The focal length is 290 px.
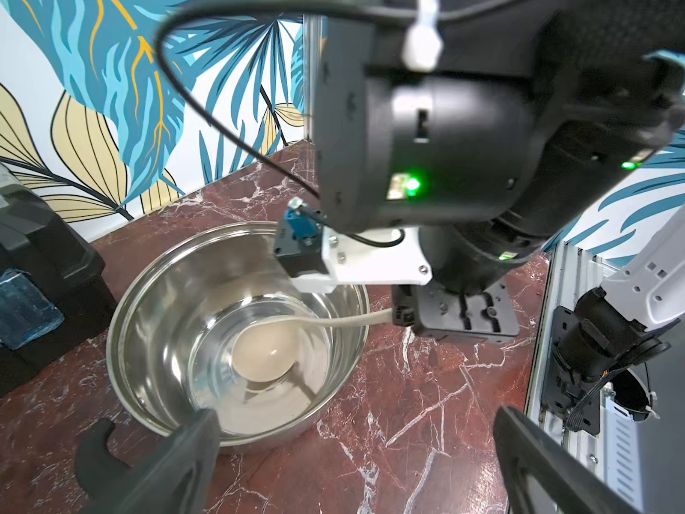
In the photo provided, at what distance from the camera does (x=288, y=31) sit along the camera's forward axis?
698 millimetres

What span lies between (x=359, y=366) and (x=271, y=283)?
6.88 inches

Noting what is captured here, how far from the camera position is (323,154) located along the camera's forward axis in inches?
3.75

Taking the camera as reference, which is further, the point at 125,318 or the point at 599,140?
the point at 125,318

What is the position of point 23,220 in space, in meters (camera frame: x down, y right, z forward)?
(-0.033, -0.310, 0.294)

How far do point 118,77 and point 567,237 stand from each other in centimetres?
92.5

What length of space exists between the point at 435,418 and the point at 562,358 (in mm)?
228

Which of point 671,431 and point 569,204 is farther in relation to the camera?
point 671,431

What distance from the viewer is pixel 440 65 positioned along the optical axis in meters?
0.064

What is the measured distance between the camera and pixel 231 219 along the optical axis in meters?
0.588

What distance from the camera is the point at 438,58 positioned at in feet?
0.203

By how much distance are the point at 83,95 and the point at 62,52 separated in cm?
5.2

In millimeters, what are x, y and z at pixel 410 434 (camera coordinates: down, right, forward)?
(206, 85, 351)

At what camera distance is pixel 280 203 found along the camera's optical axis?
63.9cm

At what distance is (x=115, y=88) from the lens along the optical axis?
48.1cm

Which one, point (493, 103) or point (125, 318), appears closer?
point (493, 103)

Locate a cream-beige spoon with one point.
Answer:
(263,354)

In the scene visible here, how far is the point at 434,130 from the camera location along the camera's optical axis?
0.223 ft
